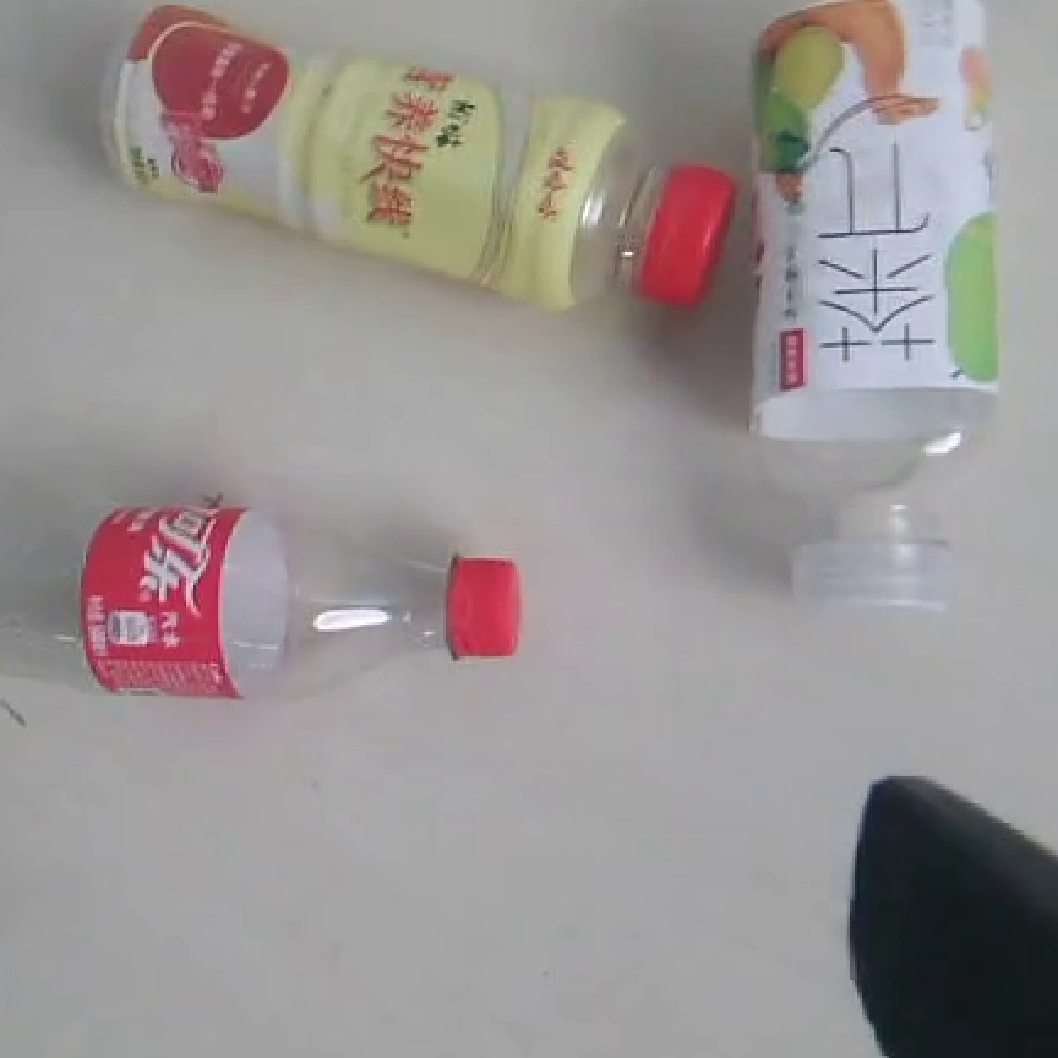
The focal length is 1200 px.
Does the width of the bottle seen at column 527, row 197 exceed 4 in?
no

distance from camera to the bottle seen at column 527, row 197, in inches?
Maybe 13.7 in.

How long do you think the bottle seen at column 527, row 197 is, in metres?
Around 0.199 m long.

